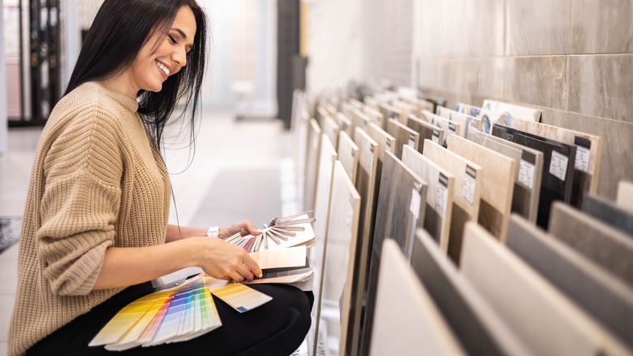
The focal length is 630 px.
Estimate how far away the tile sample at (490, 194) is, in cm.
142.0
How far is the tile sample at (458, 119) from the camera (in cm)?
228.9
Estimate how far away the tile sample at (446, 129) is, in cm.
230.5
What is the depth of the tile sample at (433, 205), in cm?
144.3
